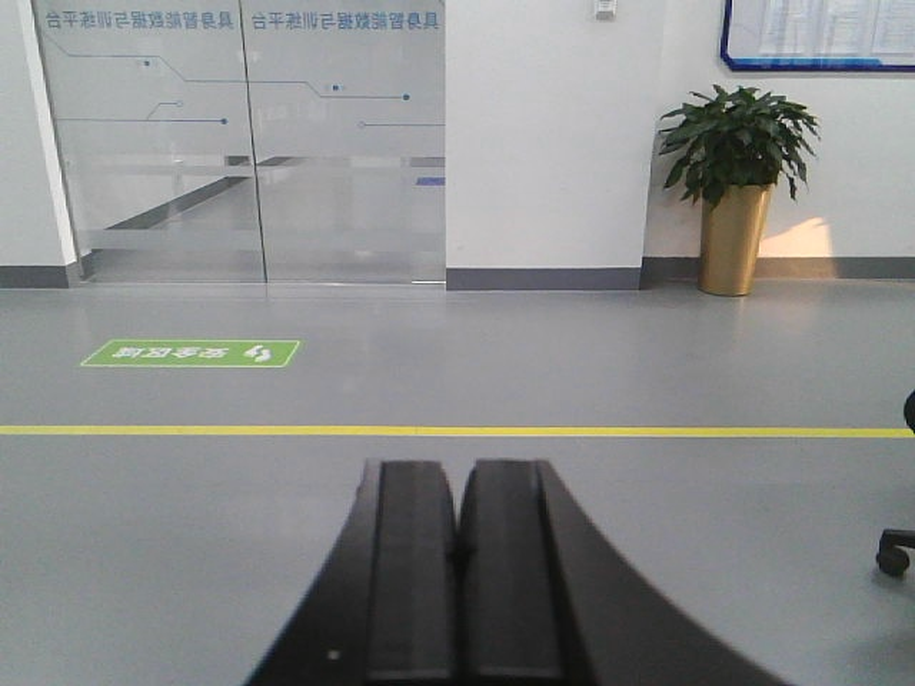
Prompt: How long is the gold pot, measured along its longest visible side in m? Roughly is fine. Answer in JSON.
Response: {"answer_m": 0.5}

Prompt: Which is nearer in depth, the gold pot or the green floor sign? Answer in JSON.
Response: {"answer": "green floor sign"}

